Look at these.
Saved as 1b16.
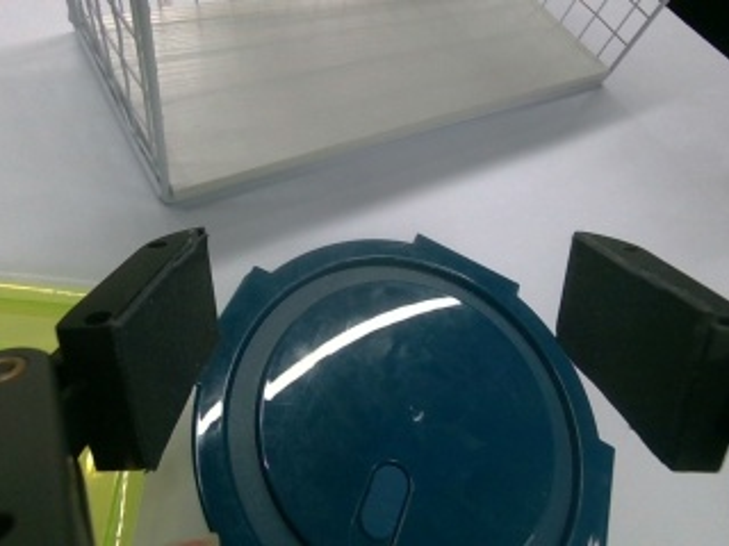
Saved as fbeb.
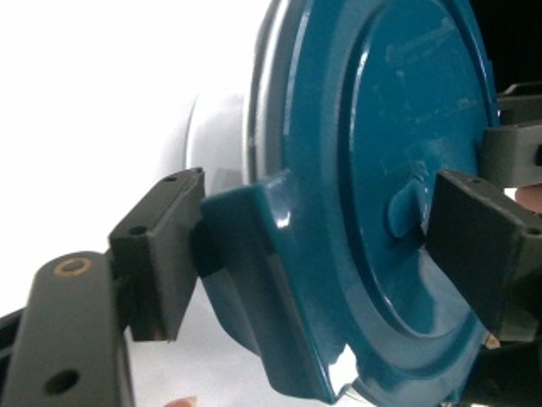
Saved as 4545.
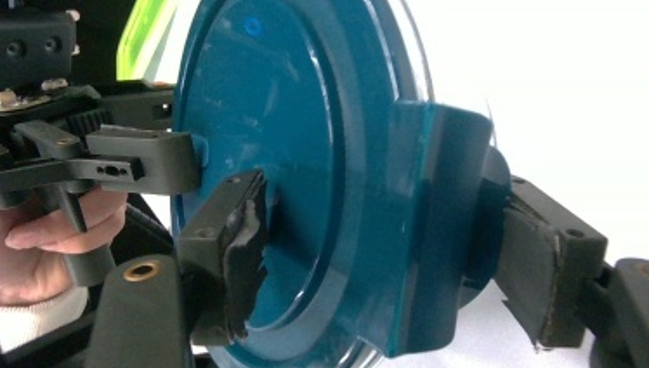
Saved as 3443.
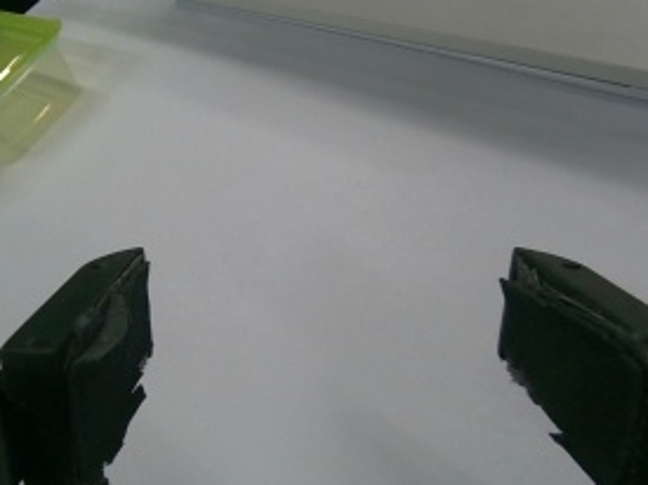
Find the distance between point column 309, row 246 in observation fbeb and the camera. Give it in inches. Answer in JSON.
{"answer_in": 3.1}

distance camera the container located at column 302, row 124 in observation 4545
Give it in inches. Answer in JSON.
{"answer_in": 3.4}

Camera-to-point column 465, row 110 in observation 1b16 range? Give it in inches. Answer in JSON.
{"answer_in": 14.1}

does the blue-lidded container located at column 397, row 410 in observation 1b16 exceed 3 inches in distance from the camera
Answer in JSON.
{"answer": true}

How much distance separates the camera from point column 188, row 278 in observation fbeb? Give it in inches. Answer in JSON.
{"answer_in": 3.4}

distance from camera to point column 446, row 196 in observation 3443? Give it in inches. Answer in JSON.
{"answer_in": 9.1}

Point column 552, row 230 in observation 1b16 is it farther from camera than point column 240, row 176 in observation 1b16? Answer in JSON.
{"answer": true}

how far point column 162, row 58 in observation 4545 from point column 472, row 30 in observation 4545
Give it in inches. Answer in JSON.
{"answer_in": 12.9}

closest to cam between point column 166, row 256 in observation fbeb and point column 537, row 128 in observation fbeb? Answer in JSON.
{"answer": "point column 166, row 256 in observation fbeb"}

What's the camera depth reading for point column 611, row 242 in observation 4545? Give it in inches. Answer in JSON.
{"answer_in": 4.3}

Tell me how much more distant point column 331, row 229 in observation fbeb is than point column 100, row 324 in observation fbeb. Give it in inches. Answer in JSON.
{"answer_in": 1.1}

